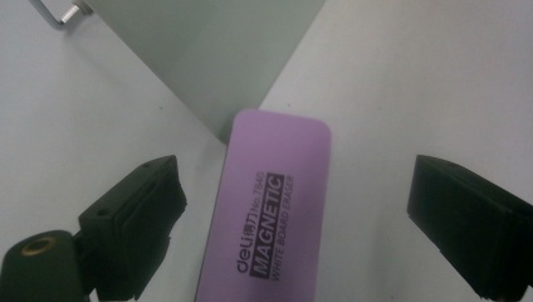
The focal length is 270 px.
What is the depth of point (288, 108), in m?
0.169
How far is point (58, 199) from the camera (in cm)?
14.7
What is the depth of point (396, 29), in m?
0.192
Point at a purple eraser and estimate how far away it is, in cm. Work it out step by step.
Location: (259, 267)
Opposite edges: (216, 204), (322, 216)
Span in the image = √((322 − 216)² + (216 − 204)²) = 107 px
True span ≈ 4.9 cm
Distance = focal length × true span ÷ span in the image = 270 × 4.9 ÷ 107 = 12.4 cm
